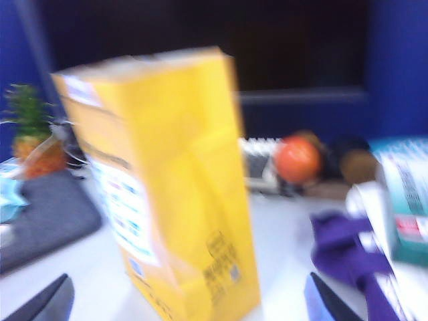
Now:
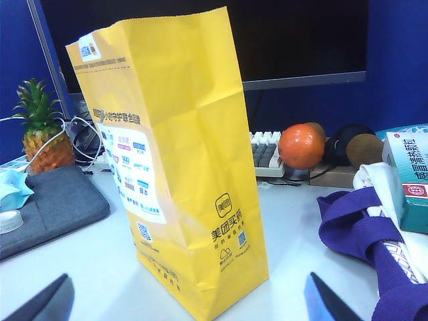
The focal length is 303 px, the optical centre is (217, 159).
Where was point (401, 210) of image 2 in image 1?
[392, 240]
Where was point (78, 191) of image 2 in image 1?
[69, 201]
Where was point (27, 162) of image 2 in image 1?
[16, 165]
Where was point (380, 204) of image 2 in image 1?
[372, 229]
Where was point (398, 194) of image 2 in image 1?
[390, 222]
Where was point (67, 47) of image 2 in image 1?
[53, 76]
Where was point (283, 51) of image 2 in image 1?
[277, 63]
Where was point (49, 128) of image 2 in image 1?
[39, 132]
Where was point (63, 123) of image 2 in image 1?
[52, 126]
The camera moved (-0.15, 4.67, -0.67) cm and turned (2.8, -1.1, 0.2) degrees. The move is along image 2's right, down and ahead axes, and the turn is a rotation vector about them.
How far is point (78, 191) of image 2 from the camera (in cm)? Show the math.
Match in image 1: (69, 201)
Lens distortion: small
Without the rotation = (69, 201) rotated by (-2.8, 1.1, -0.2) degrees = (75, 216)
Shift in y = 216 - 191 = 25 px
Pixels from centre = 216 - 159 = 57 px
Depth = (focal length × move down - pixels from centre × move ahead) / shift = (303 × 4.67 - 57 × (-0.67)) / 25 = (1415.01 - (-38.19)) / 25 = 1453.2 / 25 = 58.1 cm
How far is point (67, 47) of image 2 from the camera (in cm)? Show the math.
Match in image 1: (53, 76)
Lens distortion: small
Without the rotation = (53, 76) rotated by (-2.8, 1.1, -0.2) degrees = (62, 93)
Shift in y = 93 - 47 = 46 px
Pixels from centre = 93 - 159 = -66 px
Depth = (focal length × move down - pixels from centre × move ahead) / shift = (303 × 4.67 - (-66) × (-0.67)) / 46 = (1415.01 - 44.22) / 46 = 1370.79 / 46 = 29.8 cm
